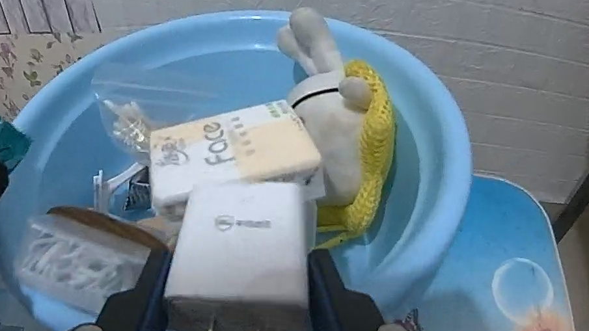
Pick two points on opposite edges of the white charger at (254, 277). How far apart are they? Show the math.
Physical size: about 3.7 cm
Endpoints: (169, 271), (307, 281)
Apparent size = sqrt((307 - 169)^2 + (281 - 271)^2) = 138 px
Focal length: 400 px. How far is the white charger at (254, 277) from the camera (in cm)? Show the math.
Distance from the camera = focal length * physical size / apparent size = 400 * 3.7 / 138 = 10.7 cm
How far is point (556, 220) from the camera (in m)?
0.66
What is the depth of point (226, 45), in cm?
29.4
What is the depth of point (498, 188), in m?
0.26
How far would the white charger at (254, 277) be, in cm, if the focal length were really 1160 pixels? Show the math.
Distance from the camera = focal length * physical size / apparent size = 1160 * 3.7 / 138 = 31.1 cm
